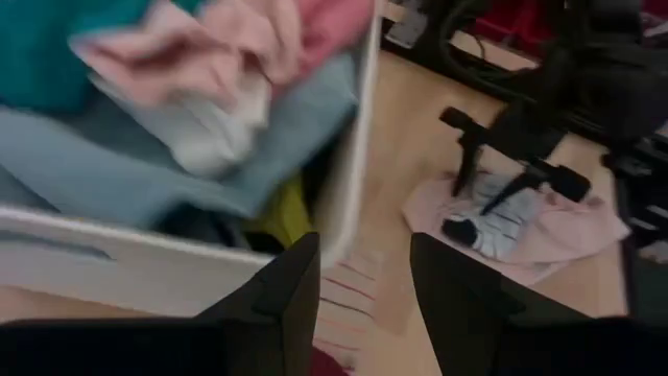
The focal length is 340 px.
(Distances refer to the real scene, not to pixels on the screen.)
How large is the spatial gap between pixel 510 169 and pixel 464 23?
0.876 ft

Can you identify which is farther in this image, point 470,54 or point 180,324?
point 470,54

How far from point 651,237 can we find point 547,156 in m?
0.506

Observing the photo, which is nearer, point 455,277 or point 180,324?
point 180,324

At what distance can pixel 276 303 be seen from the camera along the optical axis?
2.48 inches

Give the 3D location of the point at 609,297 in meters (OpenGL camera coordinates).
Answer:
(0.336, -0.130, -0.412)

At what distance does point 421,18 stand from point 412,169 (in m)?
0.363

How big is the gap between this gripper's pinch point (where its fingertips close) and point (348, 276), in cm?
25.6

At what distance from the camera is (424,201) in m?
0.436

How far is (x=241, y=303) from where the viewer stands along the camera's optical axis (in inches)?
2.48

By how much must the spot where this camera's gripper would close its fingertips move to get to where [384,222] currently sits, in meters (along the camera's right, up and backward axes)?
(0.048, -0.019, -0.298)

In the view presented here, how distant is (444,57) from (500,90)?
113 millimetres

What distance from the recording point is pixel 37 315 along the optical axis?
0.918 feet

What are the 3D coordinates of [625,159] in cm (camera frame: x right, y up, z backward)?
(49.1, 5.5, -56.7)

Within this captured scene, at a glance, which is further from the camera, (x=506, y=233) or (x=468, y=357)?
(x=506, y=233)

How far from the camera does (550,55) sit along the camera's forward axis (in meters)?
0.364

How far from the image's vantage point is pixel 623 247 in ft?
1.516

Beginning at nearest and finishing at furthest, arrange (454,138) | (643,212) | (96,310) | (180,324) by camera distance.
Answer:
(180,324), (96,310), (454,138), (643,212)

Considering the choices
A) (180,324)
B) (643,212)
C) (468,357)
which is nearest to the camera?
(180,324)

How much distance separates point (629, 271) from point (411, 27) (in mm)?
516

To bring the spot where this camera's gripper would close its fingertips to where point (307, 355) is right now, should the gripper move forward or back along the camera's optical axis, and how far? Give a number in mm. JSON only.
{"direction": "back", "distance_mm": 25}

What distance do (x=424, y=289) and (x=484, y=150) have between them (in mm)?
448

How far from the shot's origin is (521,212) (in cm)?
43.5

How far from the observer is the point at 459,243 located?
0.405 meters

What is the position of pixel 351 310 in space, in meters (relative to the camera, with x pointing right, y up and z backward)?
(0.015, -0.119, -0.337)

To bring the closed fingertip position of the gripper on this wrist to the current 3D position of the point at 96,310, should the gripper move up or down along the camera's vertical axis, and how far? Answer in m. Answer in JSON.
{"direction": "down", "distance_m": 0.084}

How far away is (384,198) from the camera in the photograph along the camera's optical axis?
42.7 cm
